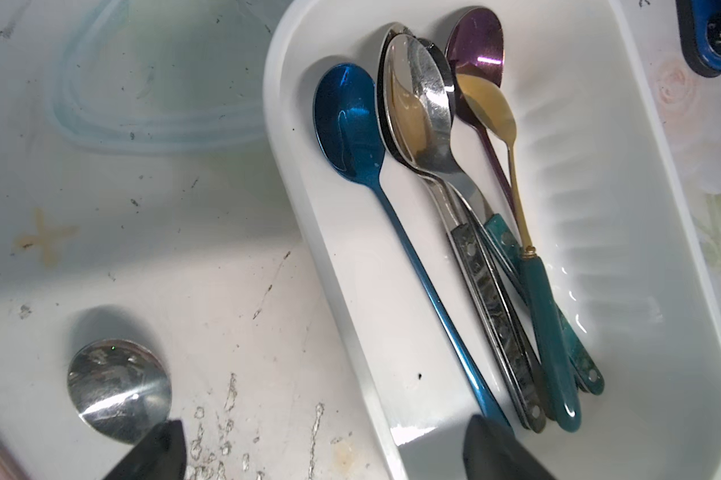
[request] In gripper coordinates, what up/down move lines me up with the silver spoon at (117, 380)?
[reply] down 0.040 m
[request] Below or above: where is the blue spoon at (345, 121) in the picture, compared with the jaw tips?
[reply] above
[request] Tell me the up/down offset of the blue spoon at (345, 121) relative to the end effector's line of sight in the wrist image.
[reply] up 0.038 m
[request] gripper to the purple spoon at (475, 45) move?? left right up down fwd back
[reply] right 0.075 m / up 0.066 m / forward 0.143 m
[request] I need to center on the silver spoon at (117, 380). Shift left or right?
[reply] left
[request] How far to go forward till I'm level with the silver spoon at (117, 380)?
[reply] about 0.043 m
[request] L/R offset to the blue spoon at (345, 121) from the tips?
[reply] right 0.009 m
